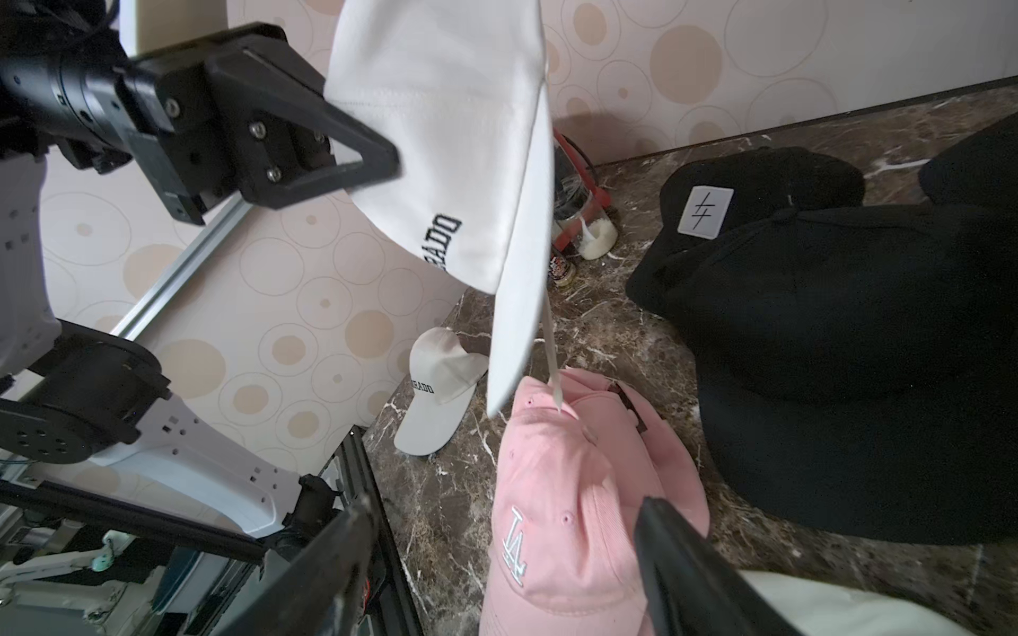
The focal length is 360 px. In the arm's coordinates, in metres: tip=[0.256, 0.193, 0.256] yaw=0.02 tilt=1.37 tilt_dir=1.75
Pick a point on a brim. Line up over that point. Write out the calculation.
Brim: at (510, 299)
Where the gripper would land: below the image
Offset right in the image: about -0.001 m
Offset up in the image: about 0.090 m
Image right, in the arm's axes = (cos(yaw), sin(yaw)) = (cos(0.02), sin(0.02)) = (1.000, 0.020)
Image up, in the arm's axes = (-sin(yaw), cos(yaw)) = (-0.020, 1.000)
Move = offset right * image right + offset up * image up = -0.001 * (1.000, 0.020) + 0.090 * (-0.020, 1.000) = (-0.003, 0.090) m
Goal = tip + move = (0.256, 0.193) + (-0.003, 0.090) = (0.253, 0.283) m
Length of the move = sqrt((-0.003)^2 + 0.090^2) = 0.090 m
Lined up before the move (within 0.02 m)? 0.090 >= 0.02, so no
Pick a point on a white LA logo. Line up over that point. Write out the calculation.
White LA logo: at (514, 541)
Where the gripper would land: below the image
Offset right in the image: about -0.109 m
Offset up in the image: about 0.056 m
Image right, in the arm's axes = (cos(yaw), sin(yaw)) = (cos(0.02), sin(0.02)) = (1.000, 0.020)
Image up, in the arm's axes = (-sin(yaw), cos(yaw)) = (-0.020, 1.000)
Move = offset right * image right + offset up * image up = -0.109 * (1.000, 0.020) + 0.056 * (-0.020, 1.000) = (-0.110, 0.054) m
Goal = tip + move = (0.256, 0.193) + (-0.110, 0.054) = (0.146, 0.247) m
Length of the move = sqrt((-0.110)^2 + 0.054^2) = 0.123 m
Lined up before the move (within 0.02 m)? 0.123 >= 0.02, so no
